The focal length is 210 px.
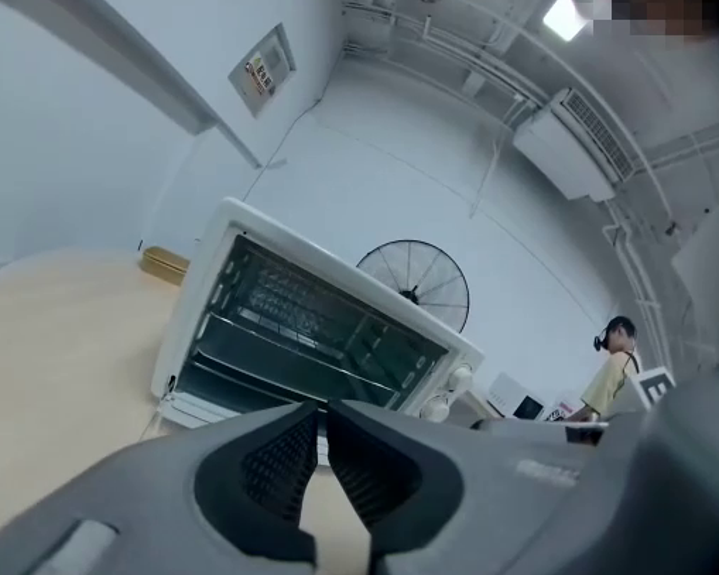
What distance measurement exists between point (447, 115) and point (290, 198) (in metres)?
1.755

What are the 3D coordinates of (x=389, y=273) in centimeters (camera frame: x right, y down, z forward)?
(18.8, -8.9, 135.6)

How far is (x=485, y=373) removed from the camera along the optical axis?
1.930 metres

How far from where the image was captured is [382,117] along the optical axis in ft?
5.738

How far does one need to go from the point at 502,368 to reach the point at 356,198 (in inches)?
84.81

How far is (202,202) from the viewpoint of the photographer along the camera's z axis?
1.266 metres

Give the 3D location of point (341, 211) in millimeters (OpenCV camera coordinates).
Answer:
(-144, -643, 1742)

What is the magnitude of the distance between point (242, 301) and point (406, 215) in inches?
65.28

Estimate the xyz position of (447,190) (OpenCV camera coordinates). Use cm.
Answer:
(80.4, -87.4, 182.2)

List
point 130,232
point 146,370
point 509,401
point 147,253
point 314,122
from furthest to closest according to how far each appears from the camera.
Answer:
point 314,122
point 509,401
point 130,232
point 147,253
point 146,370

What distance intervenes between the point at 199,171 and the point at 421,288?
168.5 centimetres

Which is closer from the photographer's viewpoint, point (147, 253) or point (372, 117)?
point (147, 253)

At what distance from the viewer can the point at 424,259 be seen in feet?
4.454

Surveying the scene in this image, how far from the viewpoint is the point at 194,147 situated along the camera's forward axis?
96.4 cm

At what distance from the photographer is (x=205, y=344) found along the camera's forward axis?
233 mm

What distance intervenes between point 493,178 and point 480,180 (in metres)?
0.155

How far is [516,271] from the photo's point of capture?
75.07 inches

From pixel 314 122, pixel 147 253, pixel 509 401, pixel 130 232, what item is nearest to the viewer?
pixel 147 253

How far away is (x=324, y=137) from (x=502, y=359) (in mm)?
2709

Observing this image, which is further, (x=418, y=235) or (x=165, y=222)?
(x=418, y=235)

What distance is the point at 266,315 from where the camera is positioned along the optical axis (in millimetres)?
445

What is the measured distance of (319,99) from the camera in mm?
1693

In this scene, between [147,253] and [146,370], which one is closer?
[146,370]
